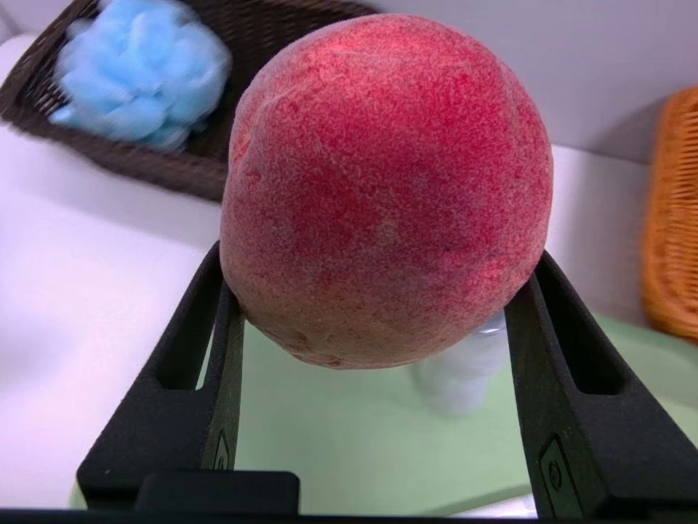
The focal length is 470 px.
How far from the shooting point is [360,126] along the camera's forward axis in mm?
77

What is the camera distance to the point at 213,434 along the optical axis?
0.08 metres

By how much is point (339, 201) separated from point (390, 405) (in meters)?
0.28

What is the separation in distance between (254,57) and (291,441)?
0.35m

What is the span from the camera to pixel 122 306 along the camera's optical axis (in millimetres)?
386

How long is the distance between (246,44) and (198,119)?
0.301 ft

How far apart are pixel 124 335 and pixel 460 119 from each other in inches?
14.35

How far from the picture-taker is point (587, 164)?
42.8cm

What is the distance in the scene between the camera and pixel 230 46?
17.79 inches

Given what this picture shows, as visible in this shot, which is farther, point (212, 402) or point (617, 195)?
point (617, 195)

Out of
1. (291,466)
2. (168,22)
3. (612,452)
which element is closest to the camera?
(612,452)

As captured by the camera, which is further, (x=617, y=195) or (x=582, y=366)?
(x=617, y=195)

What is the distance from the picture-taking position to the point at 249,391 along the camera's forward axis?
1.121 feet

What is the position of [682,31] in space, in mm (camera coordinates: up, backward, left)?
(152, -320, -220)

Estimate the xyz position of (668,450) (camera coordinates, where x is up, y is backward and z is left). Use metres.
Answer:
(-0.028, -0.070, -0.047)

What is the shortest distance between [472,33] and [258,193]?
0.35 meters

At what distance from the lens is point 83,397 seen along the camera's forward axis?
1.144 feet

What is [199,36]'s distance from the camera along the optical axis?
39.7 centimetres

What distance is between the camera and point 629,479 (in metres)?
0.07

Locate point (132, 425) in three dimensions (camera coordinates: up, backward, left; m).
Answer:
(-0.026, -0.073, 0.034)

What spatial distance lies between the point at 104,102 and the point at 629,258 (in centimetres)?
43.1

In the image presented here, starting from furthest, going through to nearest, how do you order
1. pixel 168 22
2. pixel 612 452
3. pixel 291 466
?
pixel 168 22 > pixel 291 466 > pixel 612 452
